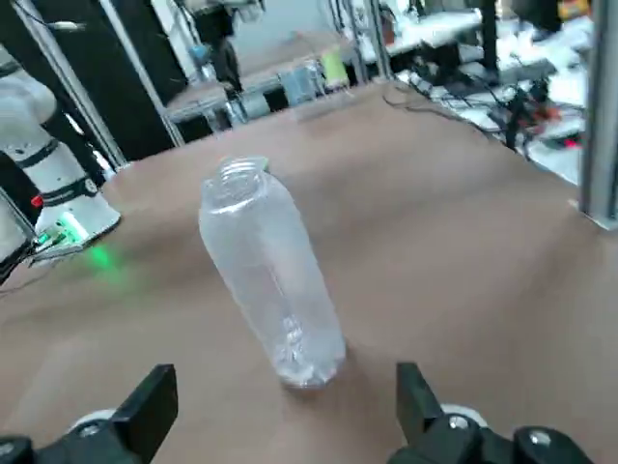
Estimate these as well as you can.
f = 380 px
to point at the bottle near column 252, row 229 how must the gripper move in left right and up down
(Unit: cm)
left 3.9 cm; up 4.1 cm

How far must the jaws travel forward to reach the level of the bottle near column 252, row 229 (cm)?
about 15.3 cm

